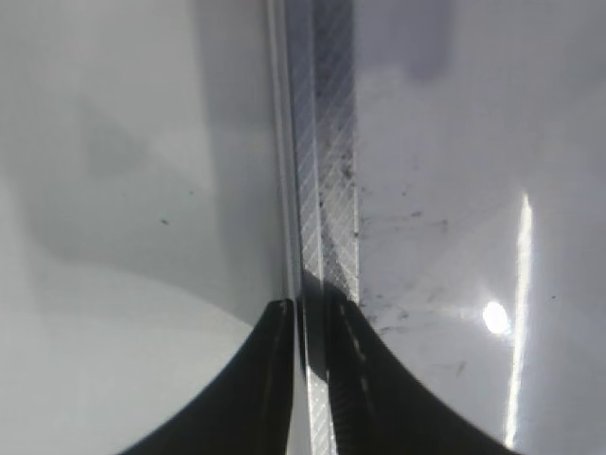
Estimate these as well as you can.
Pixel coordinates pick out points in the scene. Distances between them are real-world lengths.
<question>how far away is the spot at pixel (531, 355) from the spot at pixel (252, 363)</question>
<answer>Straight line: 10.2 centimetres.</answer>
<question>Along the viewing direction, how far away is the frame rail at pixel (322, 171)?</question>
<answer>Somewhere near 10.8 centimetres.</answer>
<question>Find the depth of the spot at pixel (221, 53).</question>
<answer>Roughly 10.1 centimetres from the viewpoint.</answer>
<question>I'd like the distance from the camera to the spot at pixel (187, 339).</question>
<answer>That's 12.0 centimetres.</answer>
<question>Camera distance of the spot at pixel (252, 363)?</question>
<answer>Approximately 8.6 centimetres.</answer>
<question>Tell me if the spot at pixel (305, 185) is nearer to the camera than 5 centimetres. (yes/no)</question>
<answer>no</answer>
